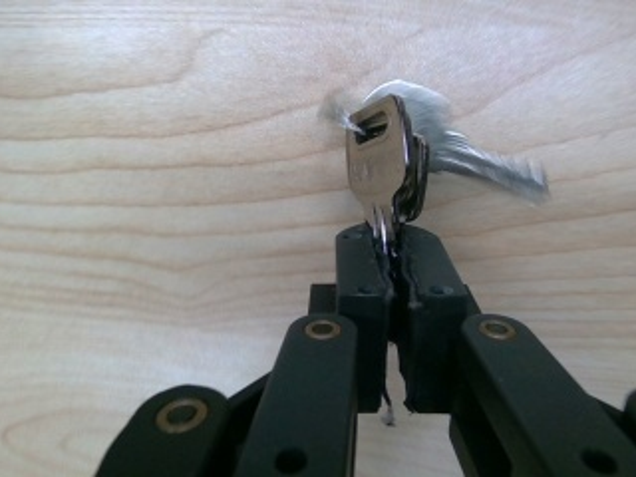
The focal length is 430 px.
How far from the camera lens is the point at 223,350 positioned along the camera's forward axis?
0.134m

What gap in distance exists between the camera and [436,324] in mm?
75

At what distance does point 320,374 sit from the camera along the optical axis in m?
0.062

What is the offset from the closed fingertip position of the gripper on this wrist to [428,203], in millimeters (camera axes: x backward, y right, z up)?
(-4, 13, 16)

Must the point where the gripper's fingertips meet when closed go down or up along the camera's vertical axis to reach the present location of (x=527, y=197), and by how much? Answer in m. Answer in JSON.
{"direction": "up", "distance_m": 0.017}

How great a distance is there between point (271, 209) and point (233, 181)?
13mm

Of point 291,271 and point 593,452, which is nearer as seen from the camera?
point 593,452

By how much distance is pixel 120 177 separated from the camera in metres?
0.129

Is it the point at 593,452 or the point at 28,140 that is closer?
the point at 593,452

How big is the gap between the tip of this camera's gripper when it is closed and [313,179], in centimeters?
3.0

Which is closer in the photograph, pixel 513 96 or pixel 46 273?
pixel 513 96

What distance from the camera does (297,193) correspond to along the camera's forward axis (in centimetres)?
12.1

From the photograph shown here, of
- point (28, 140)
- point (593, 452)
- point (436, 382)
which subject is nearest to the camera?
point (593, 452)

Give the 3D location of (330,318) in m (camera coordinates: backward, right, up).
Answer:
(-0.075, 0.002, -0.014)

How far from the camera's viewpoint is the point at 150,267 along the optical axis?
13.3 centimetres

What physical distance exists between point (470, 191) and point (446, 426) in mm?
69

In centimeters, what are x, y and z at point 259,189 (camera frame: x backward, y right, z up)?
(-12.3, -1.6, 1.4)

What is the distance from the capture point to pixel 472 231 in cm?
11.5

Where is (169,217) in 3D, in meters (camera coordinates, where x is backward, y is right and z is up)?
(-0.129, -0.043, 0.006)

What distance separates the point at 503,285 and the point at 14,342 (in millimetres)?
153

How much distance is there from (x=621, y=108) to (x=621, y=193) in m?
0.022

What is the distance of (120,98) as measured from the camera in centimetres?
12.5

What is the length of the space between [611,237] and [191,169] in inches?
4.58

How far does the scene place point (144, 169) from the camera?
0.127 meters

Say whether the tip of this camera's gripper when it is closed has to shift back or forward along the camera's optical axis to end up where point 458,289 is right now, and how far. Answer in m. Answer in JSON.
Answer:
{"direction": "back", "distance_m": 0.036}

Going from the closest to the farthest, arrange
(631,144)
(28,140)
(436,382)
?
(436,382) → (631,144) → (28,140)
